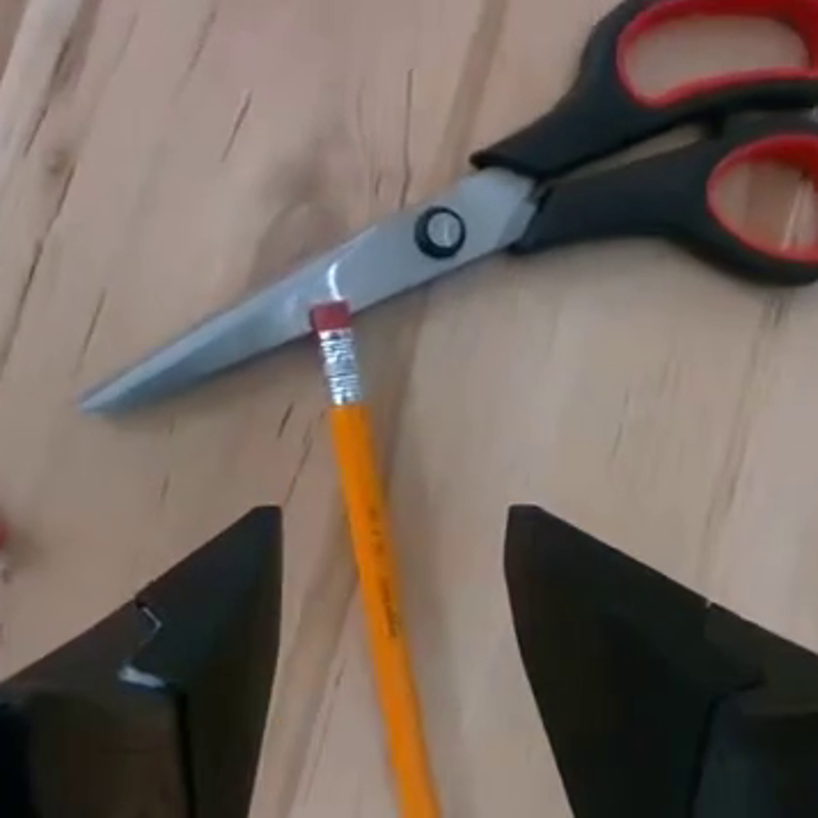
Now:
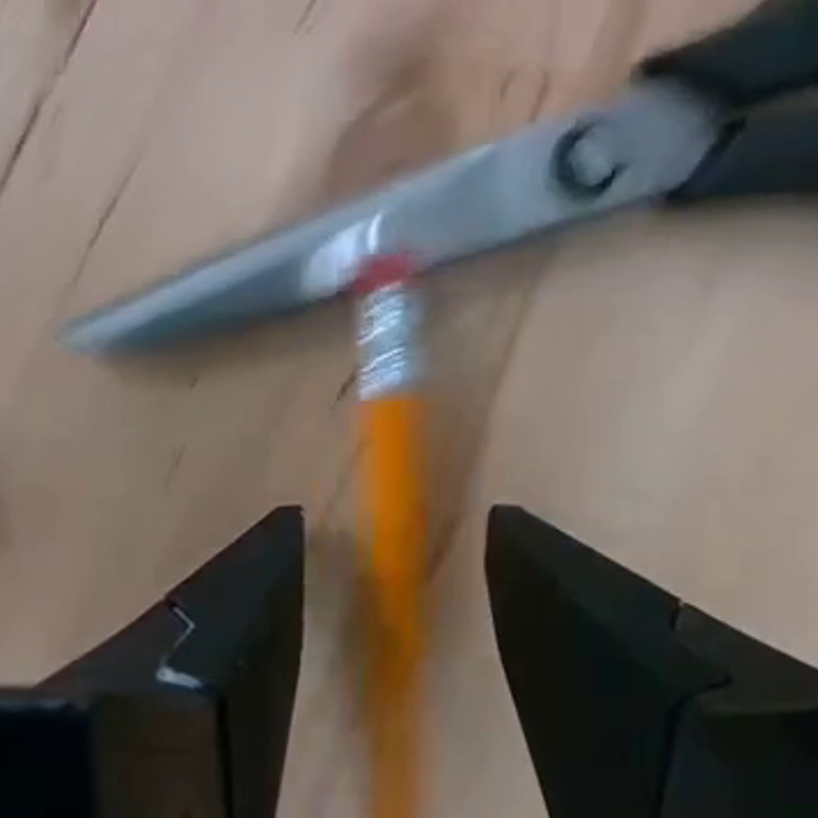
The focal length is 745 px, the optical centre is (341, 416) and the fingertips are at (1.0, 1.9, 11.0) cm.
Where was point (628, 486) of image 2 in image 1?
[514, 466]
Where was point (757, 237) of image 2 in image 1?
[583, 271]
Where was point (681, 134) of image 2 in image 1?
[510, 205]
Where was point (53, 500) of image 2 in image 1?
[80, 528]
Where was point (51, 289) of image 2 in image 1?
[62, 375]
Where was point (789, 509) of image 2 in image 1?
[644, 471]
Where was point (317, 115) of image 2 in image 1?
[242, 226]
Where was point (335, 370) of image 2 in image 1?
[277, 406]
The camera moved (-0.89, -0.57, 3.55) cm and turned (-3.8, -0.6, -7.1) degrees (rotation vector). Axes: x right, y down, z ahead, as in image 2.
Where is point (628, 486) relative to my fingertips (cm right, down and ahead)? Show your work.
In image 1: (514, 466)
Lens distortion: small
Corrected for the turn = (514, 466) rotated by (3.8, 0.6, 7.1) degrees = (517, 438)
Disparity in x = 517 - 628 = -111 px
Pixels from centre = 517 - 341 = 176 px
Depth = (focal length * move right - pixels from centre * move ahead) / disparity = (745 * (-0.89) - 176 * 3.55) / (-111) = (-663.05 - 624.8) / (-111) = -1287.85 / (-111) = 11.6 cm
Right of the camera = (x - centre x) * depth / focal length = (628 - 341) * 11.6 / 745 = 4.5 cm
Down from the camera = (y - centre y) * depth / focal length = (486 - 416) * 11.6 / 745 = 1.1 cm
Offset = (right, down, depth) - fingertips = (4.5, 1.1, 11.6) - (1.0, 1.9, 11.0) = (3.5, -0.8, 0.6) cm
Between the fingers? maybe
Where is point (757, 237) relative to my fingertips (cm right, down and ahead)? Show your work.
In image 1: (583, 271)
Lens distortion: small
Corrected for the turn = (583, 271) rotated by (3.8, 0.6, 7.1) degrees = (615, 251)
Disparity in x = 615 - 757 = -142 px
Pixels from centre = 615 - 341 = 274 px
Depth = (focal length * move right - pixels from centre * move ahead) / disparity = (745 * (-0.89) - 274 * 3.55) / (-142) = (-663.05 - 972.7) / (-142) = -1635.75 / (-142) = 11.5 cm
Right of the camera = (x - centre x) * depth / focal length = (757 - 341) * 11.5 / 745 = 6.4 cm
Down from the camera = (y - centre y) * depth / focal length = (237 - 416) * 11.5 / 745 = -2.8 cm
Offset = (right, down, depth) - fingertips = (6.4, -2.8, 11.5) - (1.0, 1.9, 11.0) = (5.4, -4.7, 0.5) cm
Between the fingers? no
